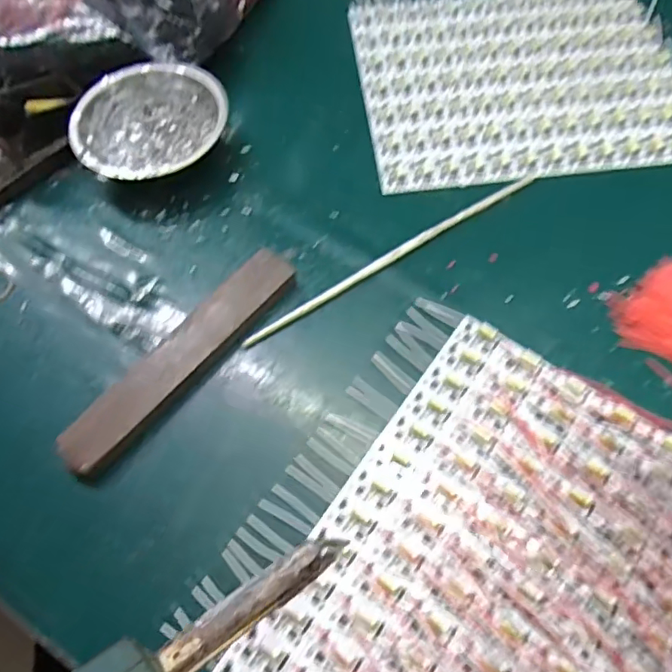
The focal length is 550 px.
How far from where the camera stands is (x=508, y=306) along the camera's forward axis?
16.30 inches

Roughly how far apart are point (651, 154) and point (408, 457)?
1.125 feet

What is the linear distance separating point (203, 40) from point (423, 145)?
0.702ft

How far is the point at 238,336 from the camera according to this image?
395 millimetres

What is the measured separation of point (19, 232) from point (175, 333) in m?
0.165

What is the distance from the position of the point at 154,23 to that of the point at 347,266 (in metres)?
0.273

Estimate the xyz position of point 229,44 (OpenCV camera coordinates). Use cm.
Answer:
(-10.6, -29.0, 55.1)

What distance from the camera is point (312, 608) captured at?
323 millimetres

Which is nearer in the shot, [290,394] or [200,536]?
[200,536]

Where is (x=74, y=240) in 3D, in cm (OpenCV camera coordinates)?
(-20.6, -7.5, 43.6)

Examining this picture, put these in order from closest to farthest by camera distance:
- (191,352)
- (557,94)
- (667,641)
(667,641), (191,352), (557,94)

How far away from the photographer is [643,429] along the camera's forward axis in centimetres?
36.8

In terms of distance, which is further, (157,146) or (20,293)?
(157,146)

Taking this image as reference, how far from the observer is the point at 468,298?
41.6cm

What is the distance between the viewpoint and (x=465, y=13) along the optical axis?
1.815ft

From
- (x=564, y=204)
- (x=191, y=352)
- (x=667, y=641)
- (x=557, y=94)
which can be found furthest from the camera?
(x=557, y=94)

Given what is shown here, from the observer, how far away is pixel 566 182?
1.526 feet

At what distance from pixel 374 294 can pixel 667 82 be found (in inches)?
13.88

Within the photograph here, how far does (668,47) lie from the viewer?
20.60 inches

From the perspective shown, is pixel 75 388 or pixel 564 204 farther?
pixel 564 204

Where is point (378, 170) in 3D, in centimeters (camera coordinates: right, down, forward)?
(3.6, -14.1, 47.1)

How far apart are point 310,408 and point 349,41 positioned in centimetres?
38.0

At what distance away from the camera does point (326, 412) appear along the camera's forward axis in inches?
14.78
